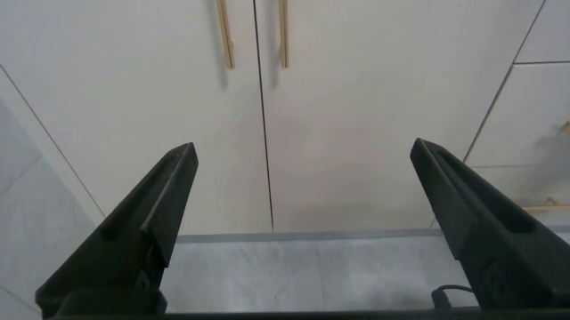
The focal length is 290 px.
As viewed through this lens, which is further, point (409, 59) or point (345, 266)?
point (345, 266)

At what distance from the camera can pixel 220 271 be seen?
0.730m

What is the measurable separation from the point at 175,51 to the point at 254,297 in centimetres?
55.8

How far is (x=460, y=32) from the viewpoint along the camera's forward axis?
400mm

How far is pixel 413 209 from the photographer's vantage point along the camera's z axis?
647 millimetres

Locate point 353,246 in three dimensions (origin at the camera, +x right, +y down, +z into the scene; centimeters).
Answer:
(18.1, 21.6, 76.2)

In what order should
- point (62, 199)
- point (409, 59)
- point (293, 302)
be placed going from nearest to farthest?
point (409, 59), point (62, 199), point (293, 302)

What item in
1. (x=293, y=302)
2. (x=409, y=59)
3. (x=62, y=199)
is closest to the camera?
(x=409, y=59)

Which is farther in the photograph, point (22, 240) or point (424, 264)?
point (424, 264)

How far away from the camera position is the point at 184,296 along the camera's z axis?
69.4 cm

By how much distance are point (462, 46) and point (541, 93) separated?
7.16 inches

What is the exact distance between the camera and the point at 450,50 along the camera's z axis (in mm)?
416

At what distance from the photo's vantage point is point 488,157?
556 millimetres

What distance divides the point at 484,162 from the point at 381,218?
235 mm

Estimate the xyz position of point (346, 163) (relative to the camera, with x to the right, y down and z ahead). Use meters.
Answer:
(0.117, -0.003, 0.548)

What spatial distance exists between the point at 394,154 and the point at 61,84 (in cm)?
56.0

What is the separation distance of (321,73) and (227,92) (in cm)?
14.4

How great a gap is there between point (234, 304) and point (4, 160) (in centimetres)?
51.9

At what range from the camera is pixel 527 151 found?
0.550 m

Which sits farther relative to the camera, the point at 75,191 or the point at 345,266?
the point at 345,266

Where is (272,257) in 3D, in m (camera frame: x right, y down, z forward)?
(-0.031, 0.240, 0.748)

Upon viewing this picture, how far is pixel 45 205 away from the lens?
1.727ft

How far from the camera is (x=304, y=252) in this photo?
754 mm
